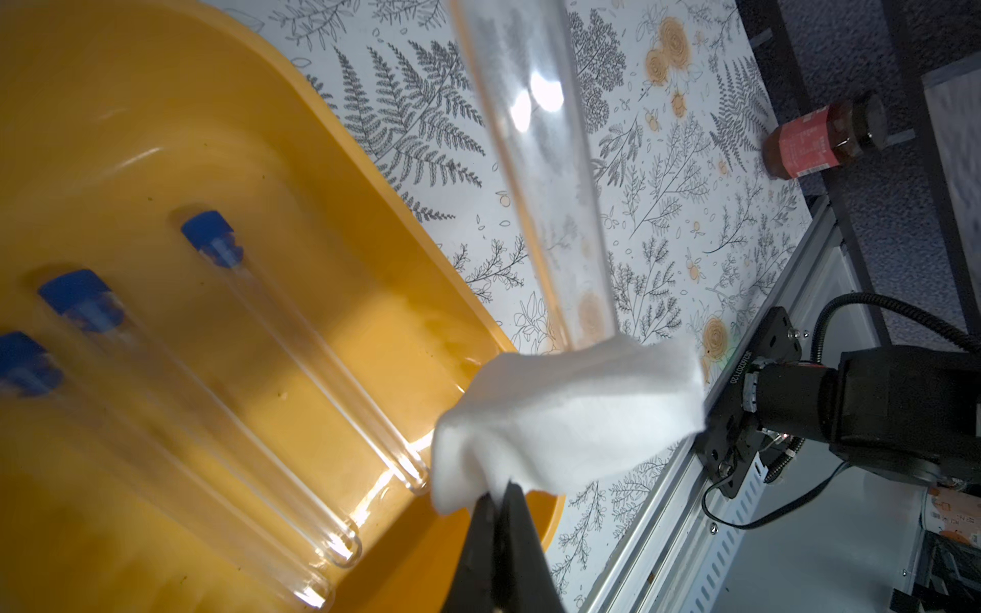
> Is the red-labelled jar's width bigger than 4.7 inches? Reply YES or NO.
NO
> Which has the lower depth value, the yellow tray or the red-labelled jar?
yellow tray
